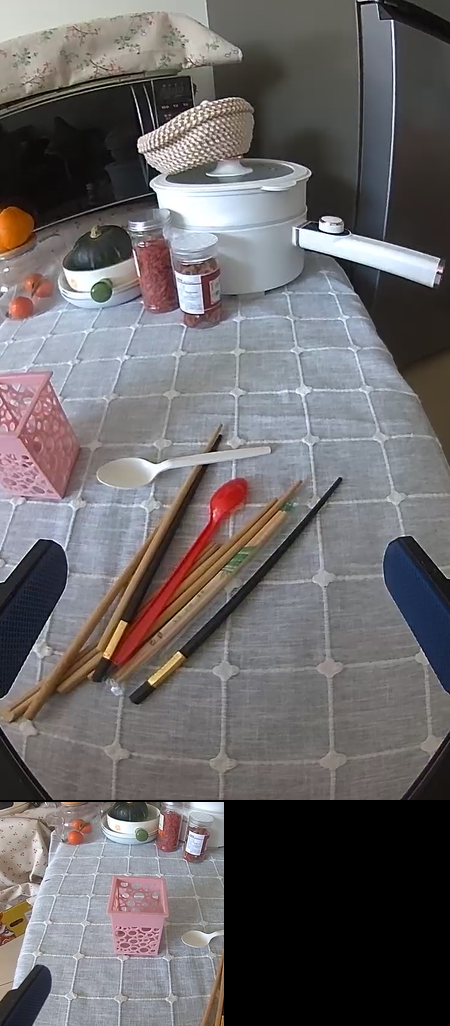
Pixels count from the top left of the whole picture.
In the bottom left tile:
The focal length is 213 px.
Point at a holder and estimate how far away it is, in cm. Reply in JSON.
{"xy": [138, 915], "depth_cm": 25.9}
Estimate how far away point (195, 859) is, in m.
0.50
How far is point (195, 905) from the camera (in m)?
0.41
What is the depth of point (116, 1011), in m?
0.26
